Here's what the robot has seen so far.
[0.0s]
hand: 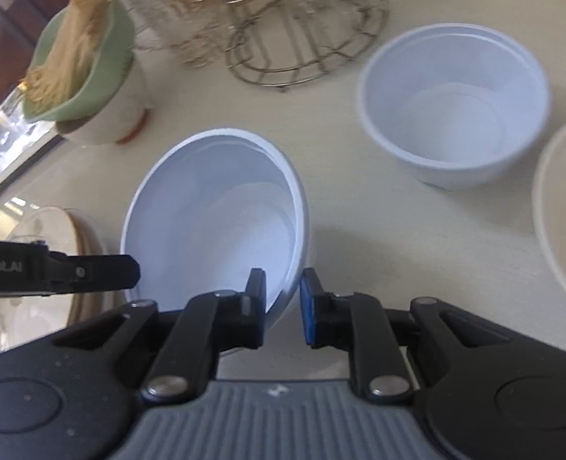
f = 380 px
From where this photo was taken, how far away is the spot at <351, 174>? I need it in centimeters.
25.7
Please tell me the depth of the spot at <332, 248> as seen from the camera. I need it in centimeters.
23.9
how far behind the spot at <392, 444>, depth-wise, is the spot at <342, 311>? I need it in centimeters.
5.1
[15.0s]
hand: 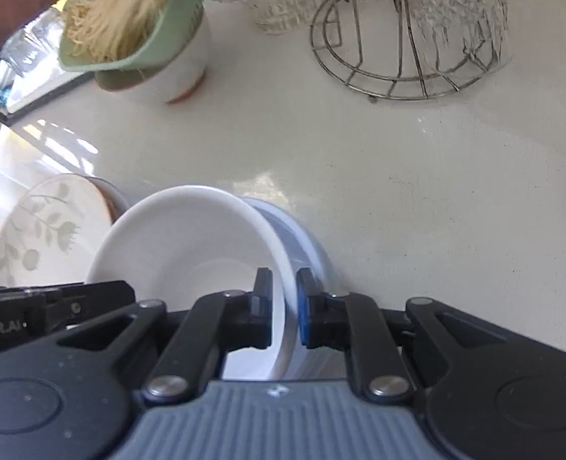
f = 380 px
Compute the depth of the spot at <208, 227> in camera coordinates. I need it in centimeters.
16.6
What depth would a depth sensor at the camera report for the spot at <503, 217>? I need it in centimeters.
21.6
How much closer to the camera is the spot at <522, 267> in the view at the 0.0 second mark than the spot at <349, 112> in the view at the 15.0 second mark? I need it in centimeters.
9.4
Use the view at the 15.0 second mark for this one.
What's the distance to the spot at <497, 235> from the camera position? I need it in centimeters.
21.4
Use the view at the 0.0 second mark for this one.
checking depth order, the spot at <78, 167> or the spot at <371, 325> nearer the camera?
spot at <371, 325>
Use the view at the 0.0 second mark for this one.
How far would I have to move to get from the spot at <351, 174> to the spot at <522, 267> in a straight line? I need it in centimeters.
13.2
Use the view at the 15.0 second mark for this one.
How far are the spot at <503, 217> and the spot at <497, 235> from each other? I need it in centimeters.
1.3
